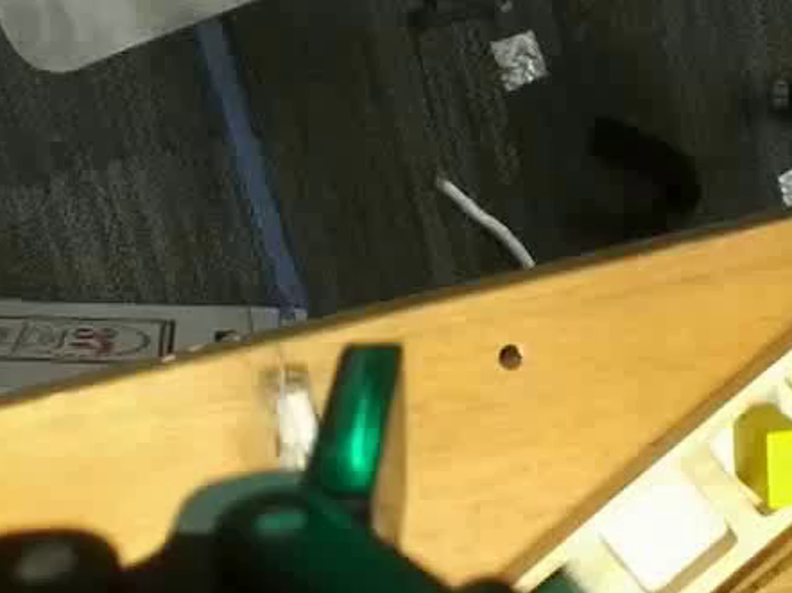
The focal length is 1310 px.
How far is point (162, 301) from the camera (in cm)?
130.4
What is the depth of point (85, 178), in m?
1.268
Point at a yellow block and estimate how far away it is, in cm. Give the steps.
Location: (774, 461)
Edge pixels: (757, 405), (787, 508)
Size in pixels = √((787 - 757)² + (508 - 405)²) = 107 px
True size ≈ 3.8 cm
Depth = focal length · true size / size in pixels = 1310 · 3.8 / 107 = 46.5 cm
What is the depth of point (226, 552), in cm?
11.2
